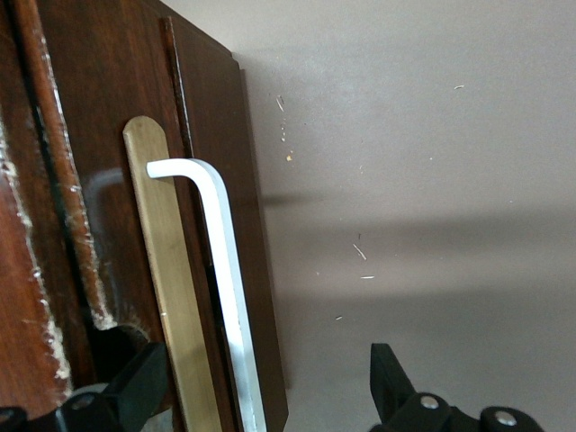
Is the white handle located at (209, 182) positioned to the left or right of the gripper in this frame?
It's left for the white handle located at (209, 182).
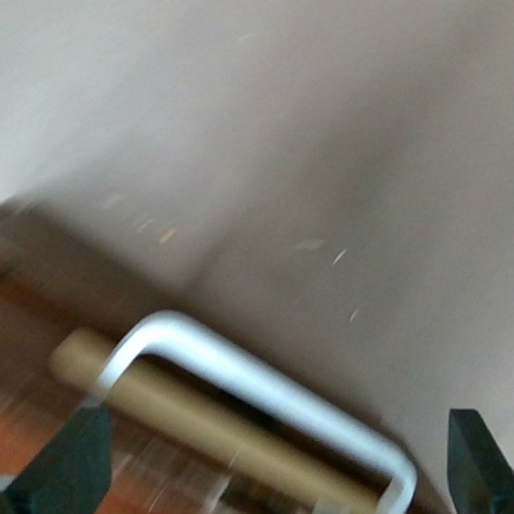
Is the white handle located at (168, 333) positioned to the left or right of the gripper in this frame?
It's left for the white handle located at (168, 333).
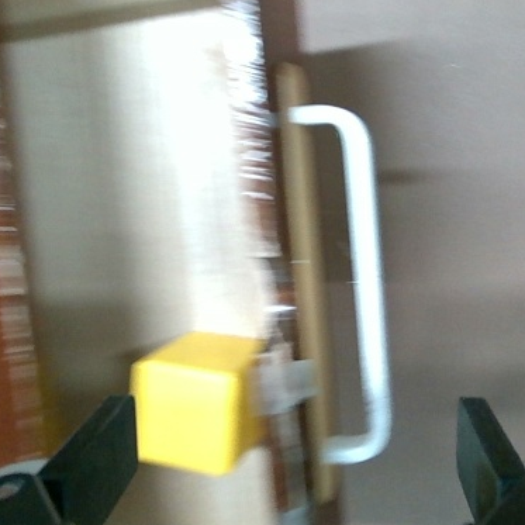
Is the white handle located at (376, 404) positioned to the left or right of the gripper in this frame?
It's right for the white handle located at (376, 404).
